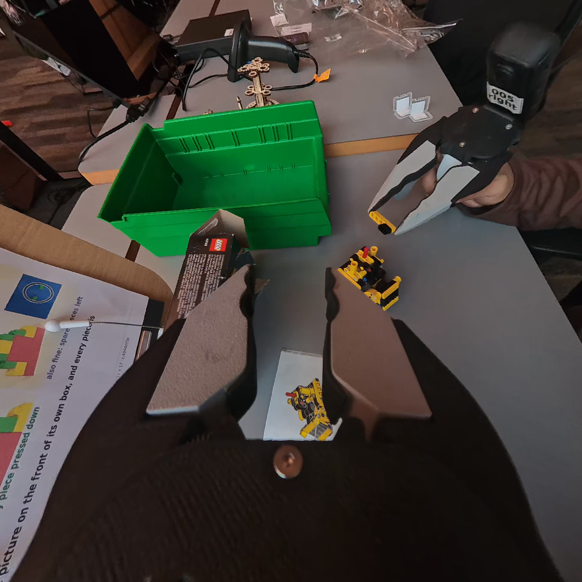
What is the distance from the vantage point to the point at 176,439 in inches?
2.24

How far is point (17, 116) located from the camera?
2.380 metres

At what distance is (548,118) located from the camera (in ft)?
4.893

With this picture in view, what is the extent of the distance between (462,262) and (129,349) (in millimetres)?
409

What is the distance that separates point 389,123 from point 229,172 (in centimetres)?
30.9

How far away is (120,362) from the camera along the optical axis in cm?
22.3

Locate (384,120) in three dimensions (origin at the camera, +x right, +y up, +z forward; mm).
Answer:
(173, 317, 454)

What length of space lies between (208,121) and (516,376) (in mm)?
541

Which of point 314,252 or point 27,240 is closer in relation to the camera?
point 27,240

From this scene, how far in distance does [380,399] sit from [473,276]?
0.334 meters

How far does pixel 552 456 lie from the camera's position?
0.227 metres

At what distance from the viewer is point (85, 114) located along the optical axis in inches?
87.58

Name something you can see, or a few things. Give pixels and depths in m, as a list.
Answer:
- cardboard-backed instruction poster (47, 362): 0.184 m
- partly built yellow-and-black model (370, 277): 0.293 m
- green bin (226, 176): 0.472 m

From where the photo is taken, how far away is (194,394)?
0.067 meters

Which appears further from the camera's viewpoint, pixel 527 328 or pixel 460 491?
pixel 527 328

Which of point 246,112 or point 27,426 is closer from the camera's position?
point 27,426

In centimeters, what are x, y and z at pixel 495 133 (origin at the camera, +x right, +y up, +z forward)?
(21.7, 16.8, 25.9)

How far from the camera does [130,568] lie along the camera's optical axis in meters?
0.038
